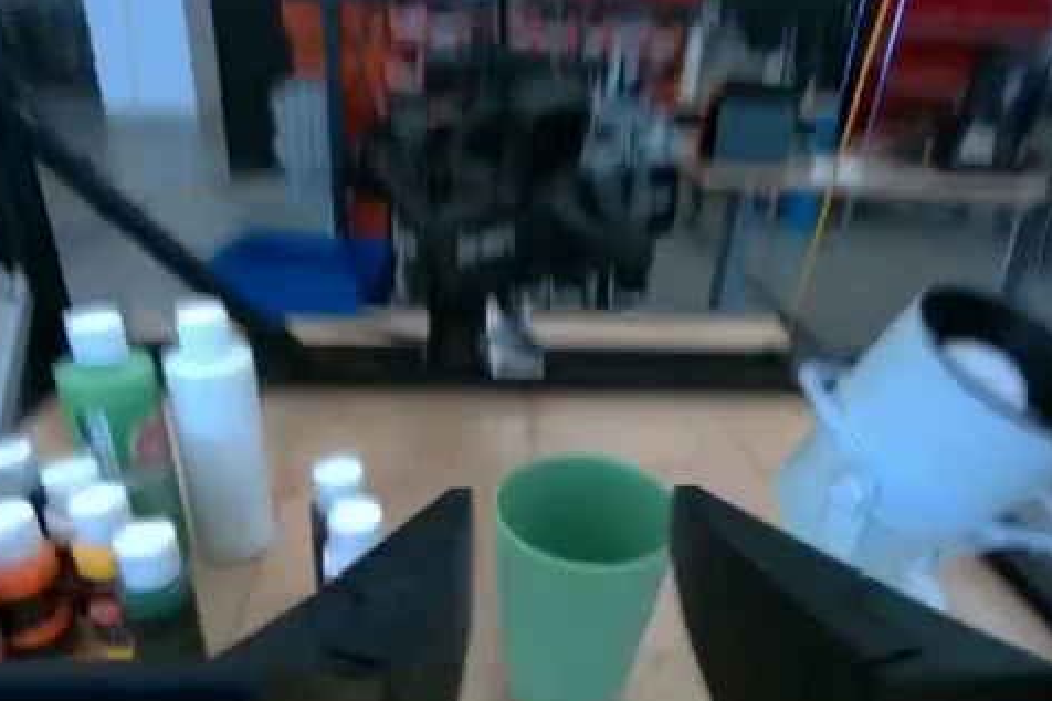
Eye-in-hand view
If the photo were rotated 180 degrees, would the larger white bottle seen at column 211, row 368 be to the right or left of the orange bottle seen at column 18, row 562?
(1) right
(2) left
(2) left

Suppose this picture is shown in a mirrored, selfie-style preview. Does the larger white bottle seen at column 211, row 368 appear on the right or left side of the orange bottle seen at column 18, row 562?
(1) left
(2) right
(1) left

